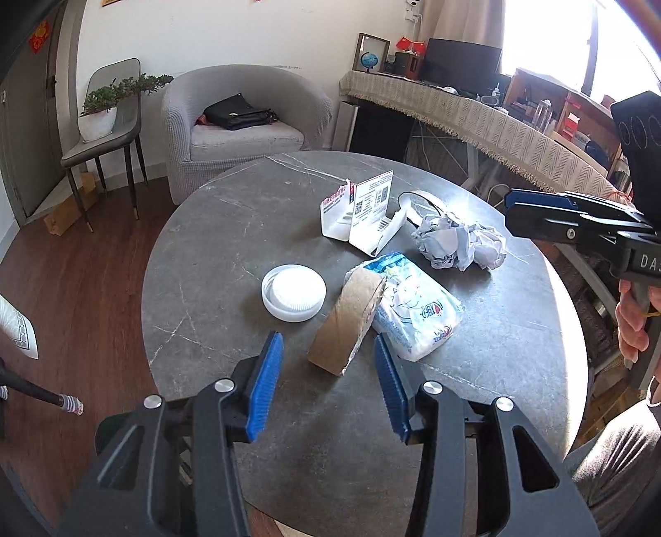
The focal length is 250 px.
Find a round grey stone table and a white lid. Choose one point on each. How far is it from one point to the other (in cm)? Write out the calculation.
Round grey stone table: pixel (248, 207), depth ≈ 23.2 cm
White lid: pixel (293, 292), depth ≈ 15.0 cm
Offset across the image ≈ 9.5 cm
Depth offset = 23.2 - 15.0 = 8.2 cm
Distance = √(offset across the image² + depth offset²) = √(9.5² + 8.2²) = 12.5 cm
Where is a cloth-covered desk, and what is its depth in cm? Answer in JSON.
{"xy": [475, 112], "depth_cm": 70.5}
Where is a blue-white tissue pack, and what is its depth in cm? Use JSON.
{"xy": [417, 318], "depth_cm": 14.2}
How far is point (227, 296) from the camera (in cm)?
15.7
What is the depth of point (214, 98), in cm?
99.5
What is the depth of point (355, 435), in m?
0.109
